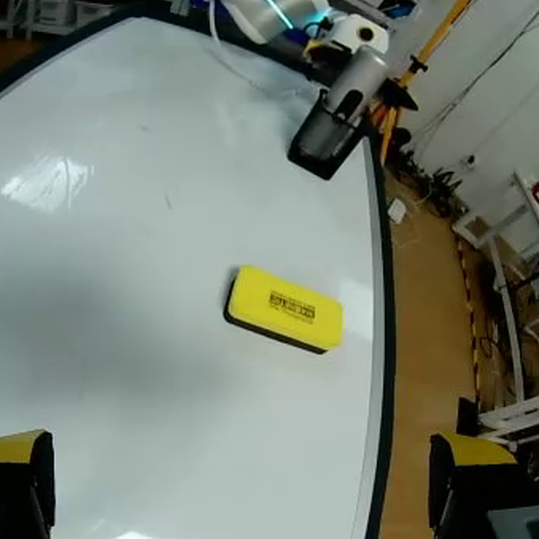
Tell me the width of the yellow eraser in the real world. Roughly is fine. I'd estimate 0.06 m.
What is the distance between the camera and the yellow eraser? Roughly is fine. It's about 0.29 m away.
